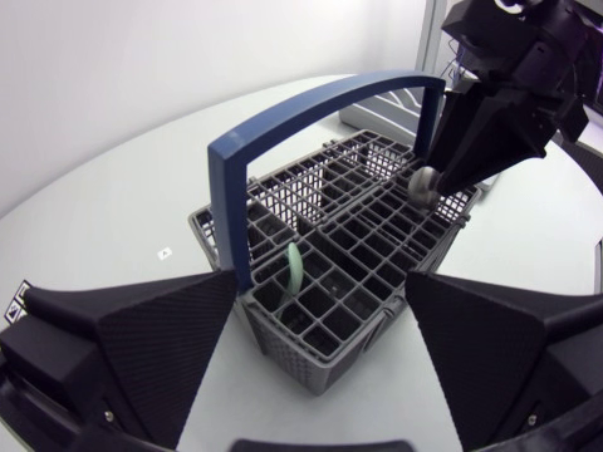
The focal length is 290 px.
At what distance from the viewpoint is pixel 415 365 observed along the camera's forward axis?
9.27 inches

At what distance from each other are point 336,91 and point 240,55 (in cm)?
64.6

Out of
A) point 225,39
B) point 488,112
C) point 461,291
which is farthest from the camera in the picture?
point 225,39

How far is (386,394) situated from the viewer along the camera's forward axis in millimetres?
218

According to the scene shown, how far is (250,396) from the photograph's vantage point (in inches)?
8.67

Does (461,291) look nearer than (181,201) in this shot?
Yes

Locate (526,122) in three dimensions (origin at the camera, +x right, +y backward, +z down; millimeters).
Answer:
(136, -124, -61)

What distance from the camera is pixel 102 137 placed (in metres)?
0.50

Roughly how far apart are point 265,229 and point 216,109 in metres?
0.54

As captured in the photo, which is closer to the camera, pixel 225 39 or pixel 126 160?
pixel 126 160

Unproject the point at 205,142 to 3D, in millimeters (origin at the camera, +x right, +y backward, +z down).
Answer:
(-189, -514, -159)

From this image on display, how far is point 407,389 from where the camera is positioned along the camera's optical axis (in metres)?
0.22

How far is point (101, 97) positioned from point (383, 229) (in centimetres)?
60.7

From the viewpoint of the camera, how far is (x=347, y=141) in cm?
28.3

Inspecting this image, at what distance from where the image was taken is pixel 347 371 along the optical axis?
236mm

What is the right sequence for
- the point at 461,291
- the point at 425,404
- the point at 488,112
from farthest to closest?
the point at 425,404, the point at 488,112, the point at 461,291

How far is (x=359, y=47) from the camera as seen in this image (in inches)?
35.08

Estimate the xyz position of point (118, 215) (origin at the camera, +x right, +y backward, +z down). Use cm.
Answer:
(-28.3, -37.5, -1.1)

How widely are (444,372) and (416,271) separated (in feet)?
0.13

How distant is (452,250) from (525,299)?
12.43 inches

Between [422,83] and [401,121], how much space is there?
39.1 centimetres

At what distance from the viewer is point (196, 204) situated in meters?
0.39
